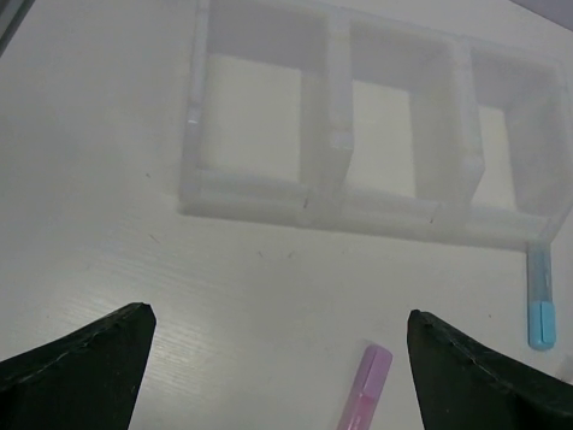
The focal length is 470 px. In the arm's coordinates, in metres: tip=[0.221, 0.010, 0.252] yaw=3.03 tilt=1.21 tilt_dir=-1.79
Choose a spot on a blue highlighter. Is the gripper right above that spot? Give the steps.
Blue highlighter: pixel (538, 253)
Going straight down, the gripper lands at: (204, 376)
Error right in the image ≈ 0.332 m
Error up in the image ≈ 0.135 m
Image right, in the arm's axes = (cos(yaw), sin(yaw)) = (cos(3.03), sin(3.03)) = (-0.994, 0.111)
Image up, in the arm's axes = (-sin(yaw), cos(yaw)) = (-0.111, -0.994)
Move = error right · image right + error up · image up = 0.332 · (-0.994, 0.111) + 0.135 · (-0.111, -0.994) = (-0.345, -0.097) m
Goal = tip + move = (0.221, 0.010) + (-0.345, -0.097) = (-0.124, -0.087) m
Length of the move = √((-0.345)² + (-0.097)²) = 0.358 m
Lined up (within 0.02 m)? 0.358 ≥ 0.02, so no
